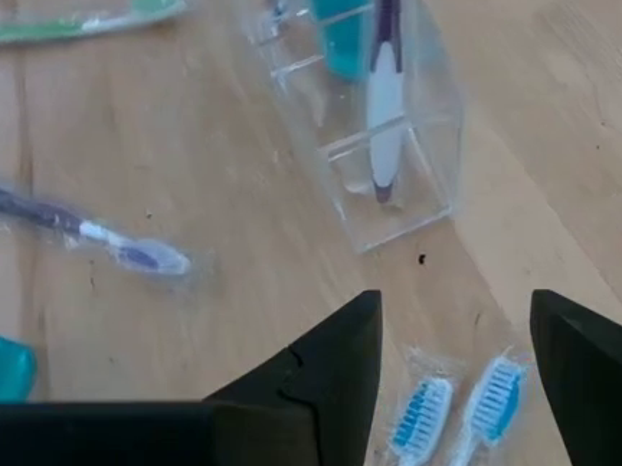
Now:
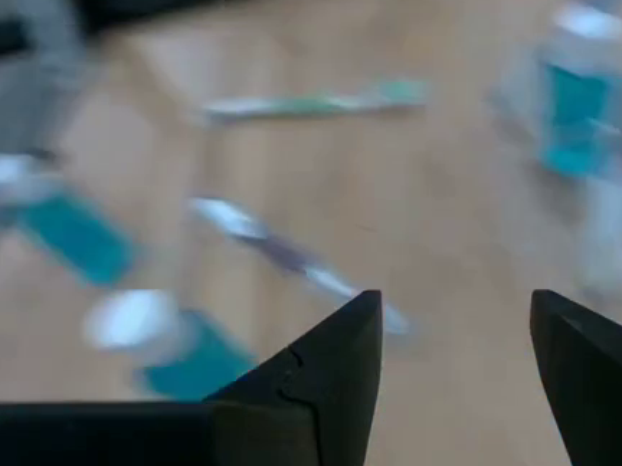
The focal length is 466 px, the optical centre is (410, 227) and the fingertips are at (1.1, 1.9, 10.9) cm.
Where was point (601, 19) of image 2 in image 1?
out of view
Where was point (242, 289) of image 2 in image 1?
out of view
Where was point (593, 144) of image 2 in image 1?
[361, 43]
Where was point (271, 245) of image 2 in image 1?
[22, 205]
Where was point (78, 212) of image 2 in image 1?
out of view
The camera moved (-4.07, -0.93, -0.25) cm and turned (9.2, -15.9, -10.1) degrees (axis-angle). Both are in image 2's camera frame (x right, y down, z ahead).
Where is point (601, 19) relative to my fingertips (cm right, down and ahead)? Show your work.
Match in image 1: out of view, so can't triangulate
Depth ≈ 20.5 cm
Right of the camera ≈ 8.5 cm
Down from the camera ≈ -9.3 cm
Offset = (right, down, depth) − fingertips = (8.5, -9.3, 20.5) − (1.1, 1.9, 10.9) = (7.4, -11.2, 9.6) cm
Would closing now pinch that exact spot? no
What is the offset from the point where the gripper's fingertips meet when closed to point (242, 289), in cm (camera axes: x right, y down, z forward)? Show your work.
Match in image 1: out of view, so can't triangulate
Depth ≈ 27.4 cm
Right of the camera = (x − centre x) × depth ÷ focal length = (242 − 410) × 27.4 ÷ 466 = -9.9 cm
Down from the camera = (y − centre y) × depth ÷ focal length = (289 − 227) × 27.4 ÷ 466 = 3.6 cm
Offset = (right, down, depth) − fingertips = (-9.9, 3.6, 27.4) − (1.1, 1.9, 10.9) = (-11.0, 1.7, 16.5) cm
Would closing now pinch that exact spot? no
